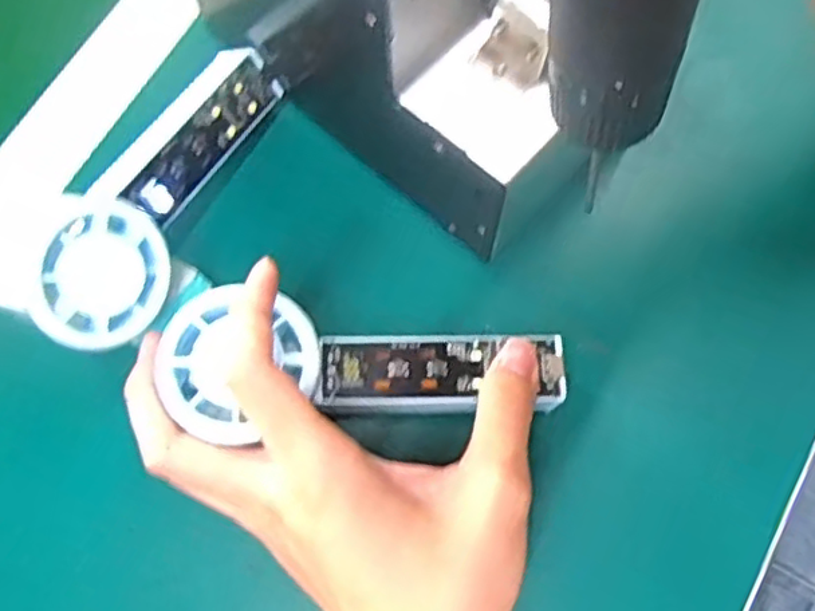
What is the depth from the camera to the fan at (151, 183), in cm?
32.6
